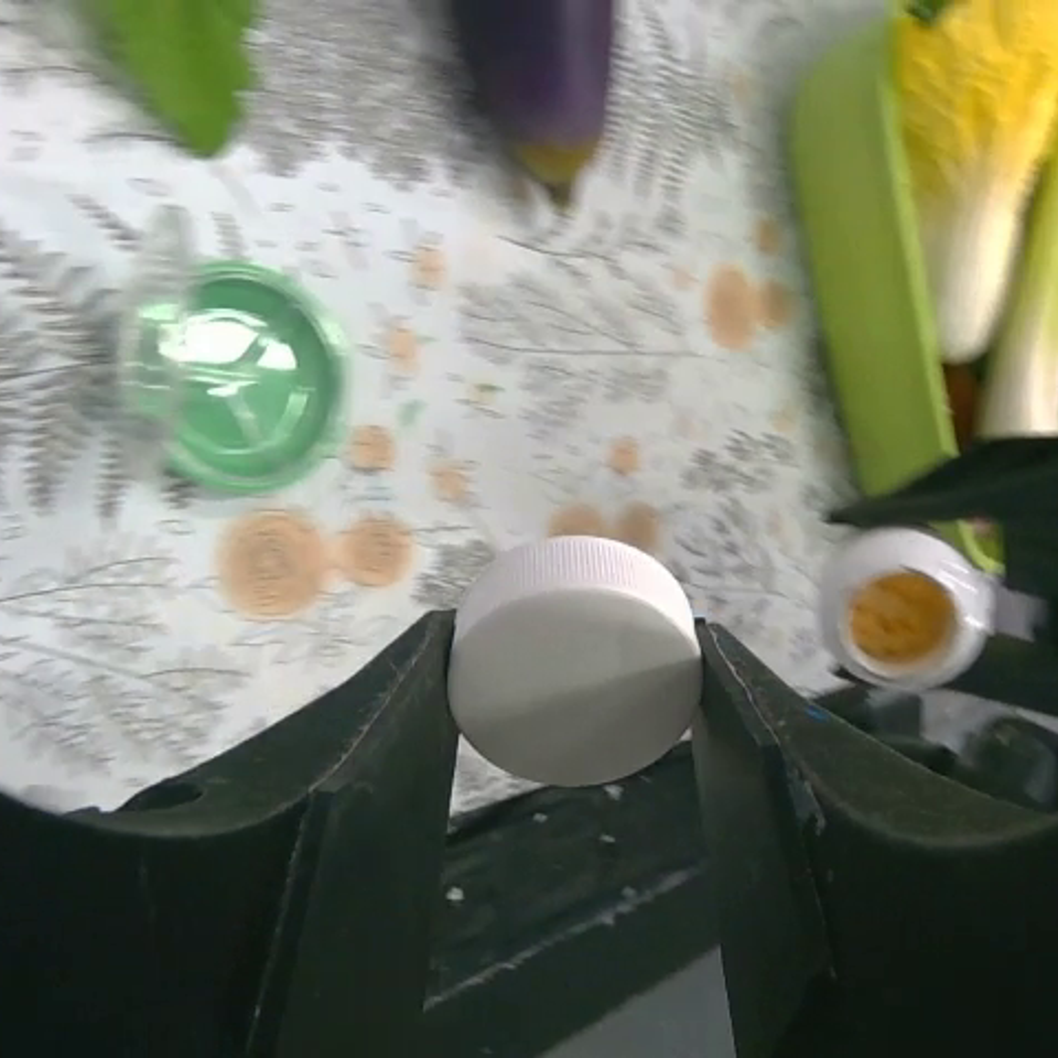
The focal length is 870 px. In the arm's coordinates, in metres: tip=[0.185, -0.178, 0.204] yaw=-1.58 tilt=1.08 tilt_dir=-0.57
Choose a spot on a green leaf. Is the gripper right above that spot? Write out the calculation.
Green leaf: at (177, 49)
Going straight down, the gripper lands at: (180, 574)
Gap right in the picture ~ -0.005 m
Gap up in the picture ~ 0.165 m
Picture right, in the arm's axes = (cos(yaw), sin(yaw)) = (cos(-1.58), sin(-1.58)) = (-0.009, -1.000)
Picture up, in the arm's axes = (-sin(yaw), cos(yaw)) = (1.000, -0.009)
Move = gap right * picture right + gap up * picture up = -0.005 * (-0.009, -1.000) + 0.165 * (1.000, -0.009) = (0.165, 0.004) m
New position = tip + move = (0.185, -0.178) + (0.165, 0.004) = (0.350, -0.174) m
Distance to move = sqrt(0.165**2 + 0.004**2) = 0.165 m
Lined up (within 0.02 m)? 0.165 >= 0.02, so no
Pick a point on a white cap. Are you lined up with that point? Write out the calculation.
White cap: at (574, 660)
Going straight down, the gripper lands at: (180, 574)
Gap right in the picture ~ -0.016 m (as if seen from straight overhead; perspective puts the point's pixel right of the landing spot)
Gap up in the picture ~ 0.001 m
Picture right, in the arm's axes = (cos(yaw), sin(yaw)) = (cos(-1.58), sin(-1.58)) = (-0.009, -1.000)
Picture up, in the arm's axes = (-sin(yaw), cos(yaw)) = (1.000, -0.009)
Move = gap right * picture right + gap up * picture up = -0.016 * (-0.009, -1.000) + 0.001 * (1.000, -0.009) = (0.001, 0.016) m
New position = tip + move = (0.185, -0.178) + (0.001, 0.016) = (0.186, -0.162) m
Distance to move = sqrt(0.001**2 + 0.016**2) = 0.016 m
Lined up (within 0.02 m)? 0.016 < 0.02, so yes
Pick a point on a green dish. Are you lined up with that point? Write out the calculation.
Green dish: at (845, 133)
Going straight down, the gripper lands at: (180, 574)
Gap right in the picture ~ 0.319 m
Gap up in the picture ~ 0.221 m
Picture right, in the arm's axes = (cos(yaw), sin(yaw)) = (cos(-1.58), sin(-1.58)) = (-0.009, -1.000)
Picture up, in the arm's axes = (-sin(yaw), cos(yaw)) = (1.000, -0.009)
Move = gap right * picture right + gap up * picture up = 0.319 * (-0.009, -1.000) + 0.221 * (1.000, -0.009) = (0.218, -0.321) m
New position = tip + move = (0.185, -0.178) + (0.218, -0.321) = (0.403, -0.499) m
Distance to move = sqrt(0.218**2 + (-0.321)**2) = 0.388 m
Lined up (within 0.02 m)? 0.388 >= 0.02, so no
